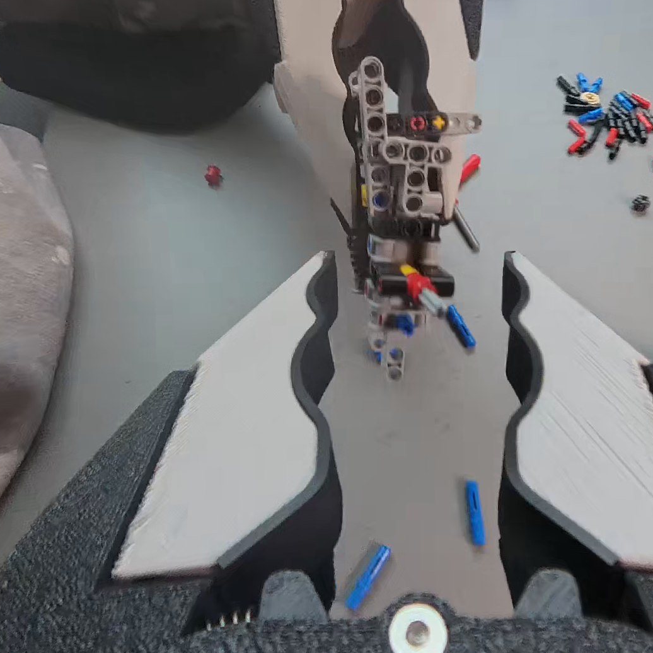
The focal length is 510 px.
Please compare the point at (57, 249) and the point at (584, 457) and say which is nearer to the camera.
[A] the point at (584, 457)
[B] the point at (57, 249)
Answer: [A]
How far are the point at (329, 16) and the point at (584, 457) from each other?
[A] 18 cm
[B] 4 cm
[C] 8 cm
[D] 2 cm
Answer: [A]
For this image, determine the depth of the point at (329, 16).
[A] 12 cm
[B] 19 cm
[C] 28 cm
[D] 8 cm
Answer: [B]
I need to know which is nearer the camera, the point at (266, 391) or the point at (377, 554).
[A] the point at (266, 391)
[B] the point at (377, 554)
Answer: [A]
